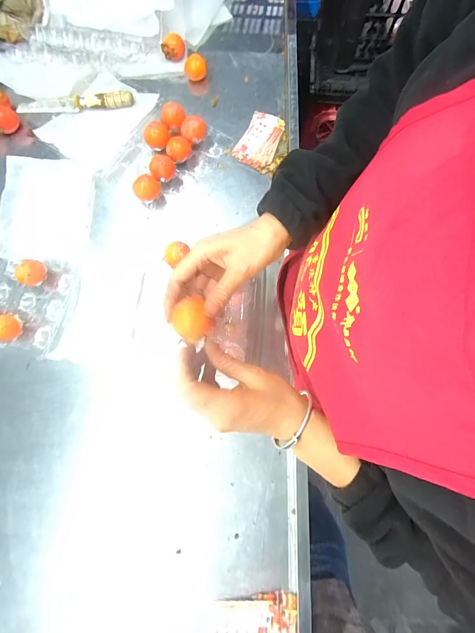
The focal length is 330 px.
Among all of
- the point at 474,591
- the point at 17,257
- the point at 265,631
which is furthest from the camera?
the point at 17,257

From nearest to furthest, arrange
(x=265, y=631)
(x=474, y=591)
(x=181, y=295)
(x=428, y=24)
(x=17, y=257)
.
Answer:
1. (x=474, y=591)
2. (x=428, y=24)
3. (x=181, y=295)
4. (x=265, y=631)
5. (x=17, y=257)

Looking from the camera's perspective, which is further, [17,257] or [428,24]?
[17,257]

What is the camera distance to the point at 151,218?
22.59 inches

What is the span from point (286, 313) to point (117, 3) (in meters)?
0.632

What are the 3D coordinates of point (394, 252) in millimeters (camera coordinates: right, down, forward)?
(94, -40, 186)

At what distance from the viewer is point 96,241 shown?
0.571 m

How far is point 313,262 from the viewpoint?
292 mm

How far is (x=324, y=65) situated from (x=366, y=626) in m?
1.801

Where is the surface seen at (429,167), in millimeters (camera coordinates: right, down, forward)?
(108, -85, 169)

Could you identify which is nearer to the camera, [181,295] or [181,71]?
[181,295]

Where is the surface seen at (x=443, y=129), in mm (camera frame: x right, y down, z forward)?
(116, -106, 166)

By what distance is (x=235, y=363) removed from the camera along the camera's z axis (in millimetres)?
338

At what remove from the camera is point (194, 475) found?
0.525 meters

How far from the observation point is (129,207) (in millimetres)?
575

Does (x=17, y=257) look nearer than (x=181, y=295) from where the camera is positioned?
No

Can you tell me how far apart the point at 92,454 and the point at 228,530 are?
0.758ft

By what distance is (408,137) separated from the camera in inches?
7.45

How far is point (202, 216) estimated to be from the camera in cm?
59.3

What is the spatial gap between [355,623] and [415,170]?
814mm

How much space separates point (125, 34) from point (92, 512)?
0.821m

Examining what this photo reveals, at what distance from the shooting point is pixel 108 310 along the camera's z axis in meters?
0.544

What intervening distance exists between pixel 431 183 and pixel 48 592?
0.679m
